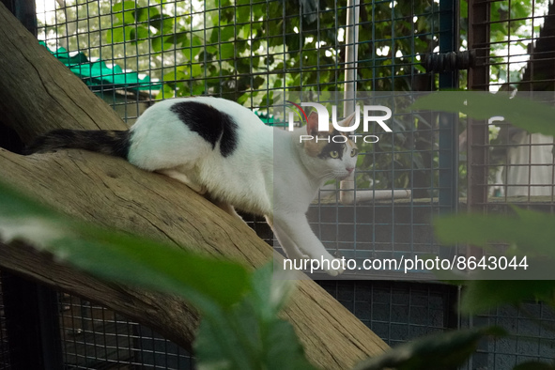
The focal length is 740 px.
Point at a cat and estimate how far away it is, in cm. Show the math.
Position in the image: (230, 161)
Edge pixels: (41, 136), (348, 176)
Size in the image = √((348 - 41)² + (176 - 136)²) = 310 px
Real size ≈ 58.0 cm
Depth = focal length × real size / size in the image = 740 × 58.0 / 310 = 138.5 cm
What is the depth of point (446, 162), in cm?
140.5
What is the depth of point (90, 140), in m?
1.271
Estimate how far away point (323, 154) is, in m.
1.442
